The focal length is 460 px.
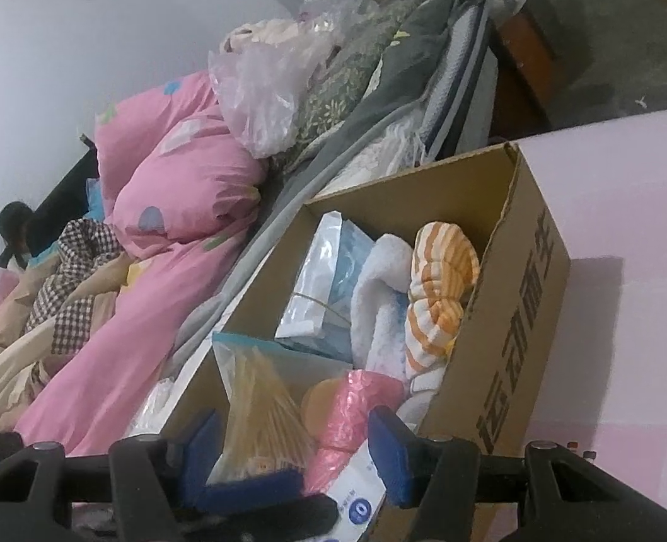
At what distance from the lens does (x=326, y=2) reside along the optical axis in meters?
0.801

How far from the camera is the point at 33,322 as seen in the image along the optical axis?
2.018 feet

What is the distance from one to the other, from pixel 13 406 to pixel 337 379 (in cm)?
45.2

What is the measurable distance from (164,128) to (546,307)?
0.870 metres

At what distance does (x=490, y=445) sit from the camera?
0.221 metres

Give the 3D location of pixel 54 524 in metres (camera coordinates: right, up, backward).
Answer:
(-0.042, -0.038, -0.055)

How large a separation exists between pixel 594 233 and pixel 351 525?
268mm

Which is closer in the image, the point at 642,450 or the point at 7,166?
the point at 642,450

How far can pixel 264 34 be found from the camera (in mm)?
1004

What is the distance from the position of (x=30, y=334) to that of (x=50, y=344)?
0.125 ft

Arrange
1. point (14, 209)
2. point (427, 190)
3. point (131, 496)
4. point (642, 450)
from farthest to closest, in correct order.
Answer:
point (14, 209) → point (427, 190) → point (642, 450) → point (131, 496)

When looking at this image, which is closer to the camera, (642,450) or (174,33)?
(642,450)

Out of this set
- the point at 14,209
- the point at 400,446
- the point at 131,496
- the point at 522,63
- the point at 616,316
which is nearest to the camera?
the point at 131,496

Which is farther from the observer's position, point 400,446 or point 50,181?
point 50,181

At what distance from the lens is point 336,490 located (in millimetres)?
223

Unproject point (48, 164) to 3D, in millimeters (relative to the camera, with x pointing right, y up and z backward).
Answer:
(-1407, 563, -2011)

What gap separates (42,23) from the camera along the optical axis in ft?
6.605

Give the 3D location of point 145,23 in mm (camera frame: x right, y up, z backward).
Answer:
(-1117, 1559, -2471)

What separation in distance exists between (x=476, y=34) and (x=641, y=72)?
72.5 cm

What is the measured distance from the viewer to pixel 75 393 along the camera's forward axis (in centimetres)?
45.6

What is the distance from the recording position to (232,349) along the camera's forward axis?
34.1 centimetres

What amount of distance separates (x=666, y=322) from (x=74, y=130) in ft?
8.381

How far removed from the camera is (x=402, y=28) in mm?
746
